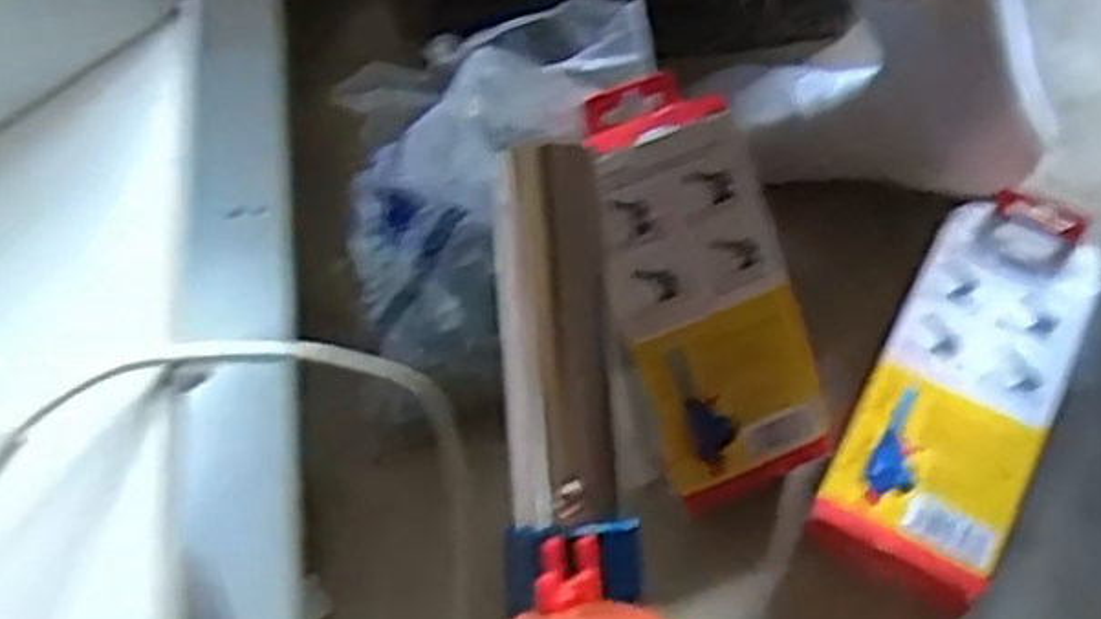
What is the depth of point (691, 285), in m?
0.559
